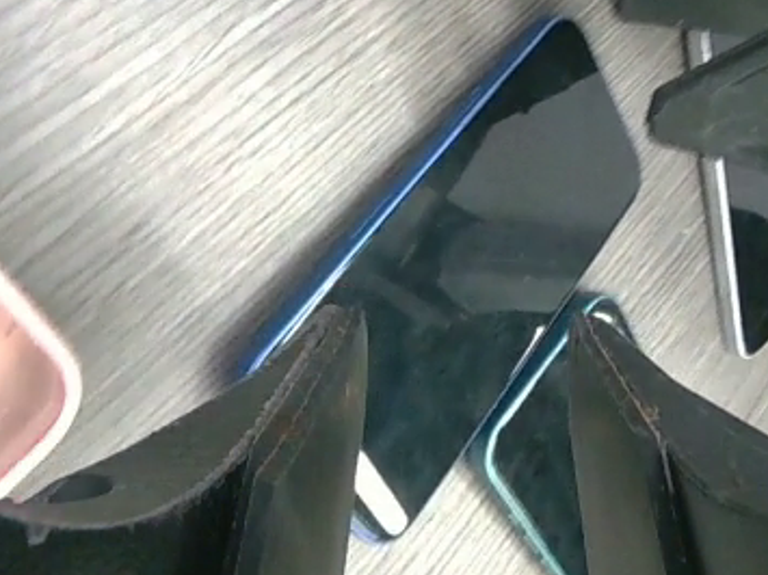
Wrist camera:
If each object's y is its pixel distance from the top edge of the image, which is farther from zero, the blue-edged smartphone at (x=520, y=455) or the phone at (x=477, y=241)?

the blue-edged smartphone

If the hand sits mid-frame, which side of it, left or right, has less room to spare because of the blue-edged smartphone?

right

